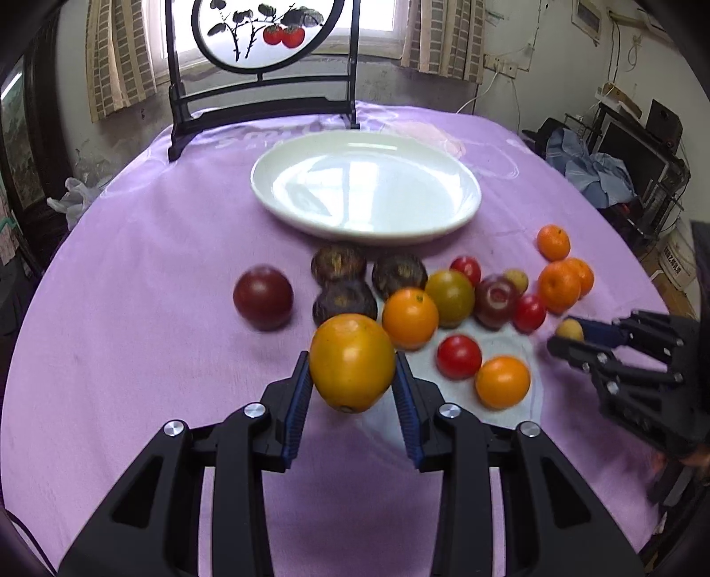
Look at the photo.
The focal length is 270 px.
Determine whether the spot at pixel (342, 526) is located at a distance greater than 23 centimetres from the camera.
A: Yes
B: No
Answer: B
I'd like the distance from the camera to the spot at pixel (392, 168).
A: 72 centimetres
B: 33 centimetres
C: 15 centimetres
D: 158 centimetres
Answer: B
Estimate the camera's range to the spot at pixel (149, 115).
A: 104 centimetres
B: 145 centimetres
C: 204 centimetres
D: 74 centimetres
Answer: D
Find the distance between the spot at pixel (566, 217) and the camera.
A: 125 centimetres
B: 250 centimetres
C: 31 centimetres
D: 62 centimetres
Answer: C
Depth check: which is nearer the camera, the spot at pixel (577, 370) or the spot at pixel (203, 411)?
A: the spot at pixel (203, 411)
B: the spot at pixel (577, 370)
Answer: A
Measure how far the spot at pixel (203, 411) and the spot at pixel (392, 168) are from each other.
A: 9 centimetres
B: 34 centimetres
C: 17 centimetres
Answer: B
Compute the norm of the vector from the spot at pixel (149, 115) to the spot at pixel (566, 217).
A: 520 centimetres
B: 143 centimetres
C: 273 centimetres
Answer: B
